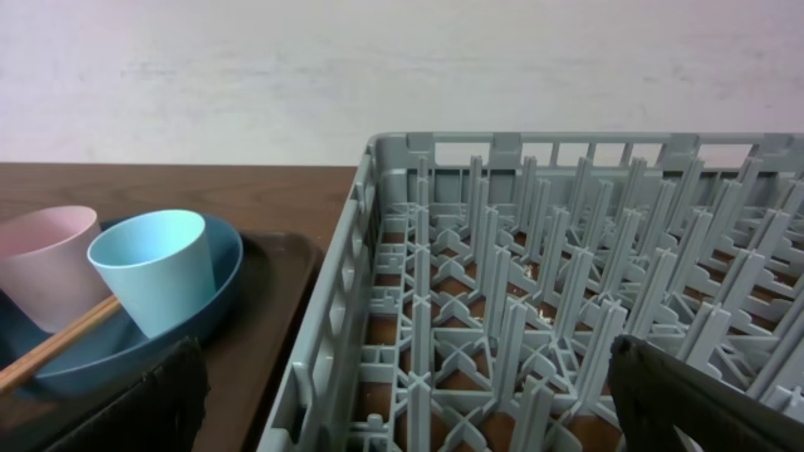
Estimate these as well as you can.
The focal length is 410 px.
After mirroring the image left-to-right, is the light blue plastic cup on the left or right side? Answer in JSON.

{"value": "right"}

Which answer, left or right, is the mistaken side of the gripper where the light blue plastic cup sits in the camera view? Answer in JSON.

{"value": "right"}

